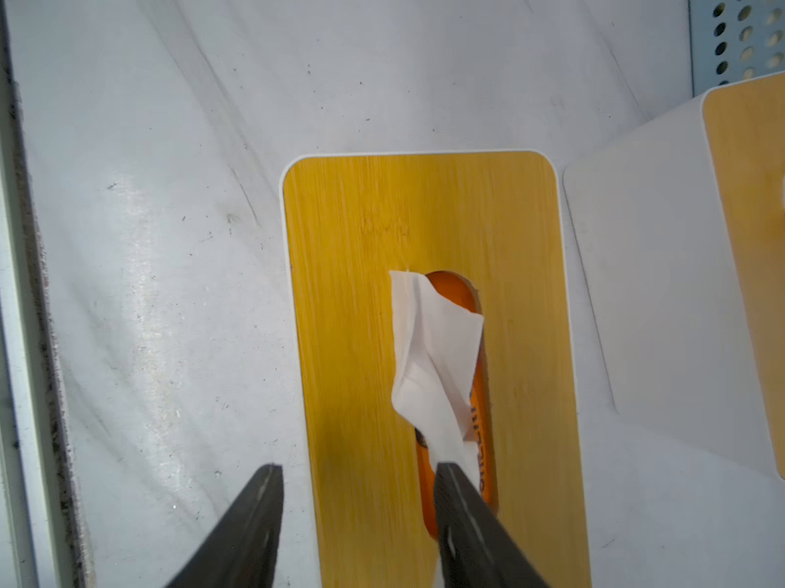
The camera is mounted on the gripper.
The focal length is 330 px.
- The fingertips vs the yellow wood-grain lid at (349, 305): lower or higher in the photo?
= lower
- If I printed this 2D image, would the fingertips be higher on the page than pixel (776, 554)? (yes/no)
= yes
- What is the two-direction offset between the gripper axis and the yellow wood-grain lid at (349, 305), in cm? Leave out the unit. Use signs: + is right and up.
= -0.5, 2.5
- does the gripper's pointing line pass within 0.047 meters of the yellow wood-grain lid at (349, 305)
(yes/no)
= yes
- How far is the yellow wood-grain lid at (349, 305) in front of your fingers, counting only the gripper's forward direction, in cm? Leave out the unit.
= 5.4
